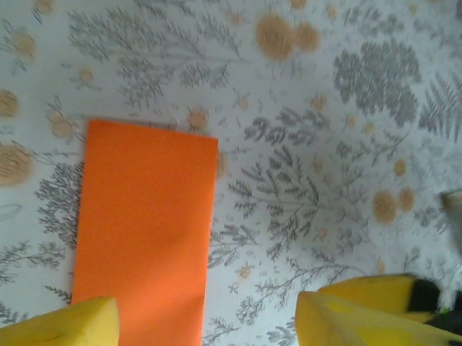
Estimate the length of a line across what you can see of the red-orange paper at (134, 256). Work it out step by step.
Real size ≈ 9.6 cm
Opposite edges: (77, 252), (205, 263)
Size in pixels = sqrt((205 - 77)^2 + (263 - 252)^2) = 128 px
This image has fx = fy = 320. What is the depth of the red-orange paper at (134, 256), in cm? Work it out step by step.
Distance = focal length * real size / size in pixels = 320 * 9.6 / 128 = 24.0 cm
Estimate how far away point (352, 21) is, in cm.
35.1
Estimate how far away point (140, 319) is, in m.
0.233
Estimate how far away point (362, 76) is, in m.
0.354
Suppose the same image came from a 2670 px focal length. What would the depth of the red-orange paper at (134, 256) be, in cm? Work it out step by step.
Distance = focal length * real size / size in pixels = 2670 * 9.6 / 128 = 200.2 cm
